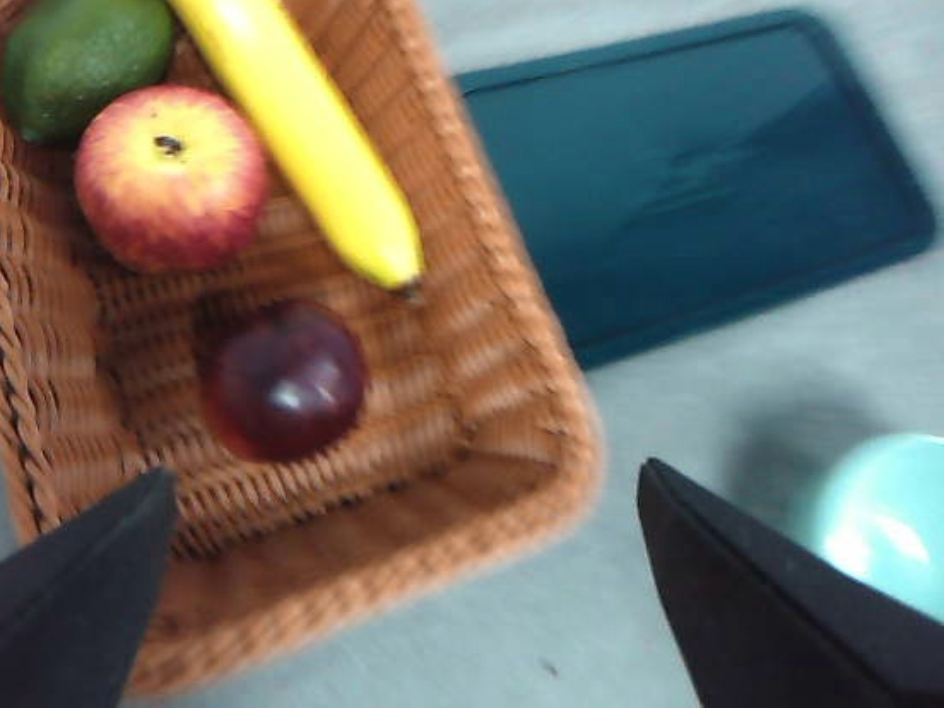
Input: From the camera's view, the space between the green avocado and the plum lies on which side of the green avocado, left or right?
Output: right
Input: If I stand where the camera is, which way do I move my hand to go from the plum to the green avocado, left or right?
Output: left
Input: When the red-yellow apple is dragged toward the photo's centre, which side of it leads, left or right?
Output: right
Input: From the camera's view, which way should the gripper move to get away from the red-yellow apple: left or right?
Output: right
